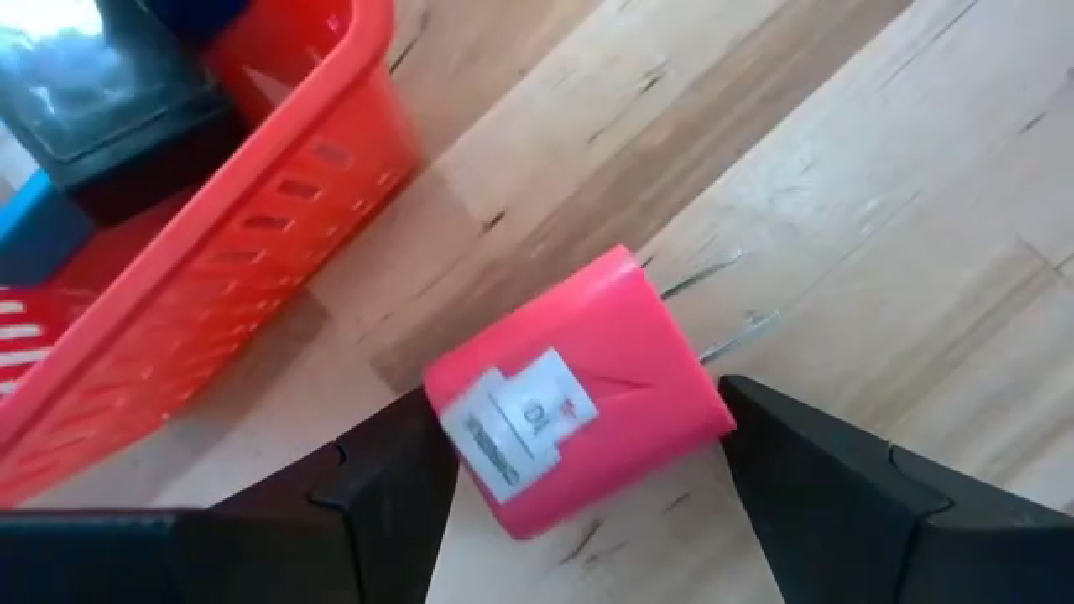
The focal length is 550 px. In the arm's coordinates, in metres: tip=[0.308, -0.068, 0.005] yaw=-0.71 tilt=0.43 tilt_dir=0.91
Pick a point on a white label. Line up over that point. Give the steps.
White label: at (571, 395)
Spot straight below the gripper: (591, 400)
Error right in the picture: about -0.005 m
Error up in the picture: about 0.004 m
Picture right, in the arm's axes = (cos(yaw), sin(yaw)) = (cos(-0.71), sin(-0.71)) = (0.758, -0.652)
Picture up, in the arm's axes = (-sin(yaw), cos(yaw)) = (0.652, 0.758)
Move = error right * picture right + error up * picture up = -0.005 * (0.758, -0.652) + 0.004 * (0.652, 0.758) = (-0.001, 0.006) m
Target = tip + move = (0.308, -0.068) + (-0.001, 0.006) = (0.307, -0.062) m
Length of the move = sqrt((-0.001)^2 + 0.006^2) = 0.006 m
Lined up before the move (within 0.02 m)? 0.006 < 0.02, so yes
